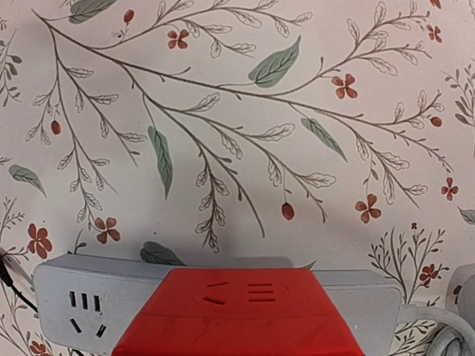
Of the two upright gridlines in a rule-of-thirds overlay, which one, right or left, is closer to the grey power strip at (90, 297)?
left
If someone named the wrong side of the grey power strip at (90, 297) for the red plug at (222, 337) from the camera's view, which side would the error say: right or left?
left
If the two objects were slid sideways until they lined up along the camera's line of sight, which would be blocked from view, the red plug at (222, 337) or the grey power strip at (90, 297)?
the grey power strip
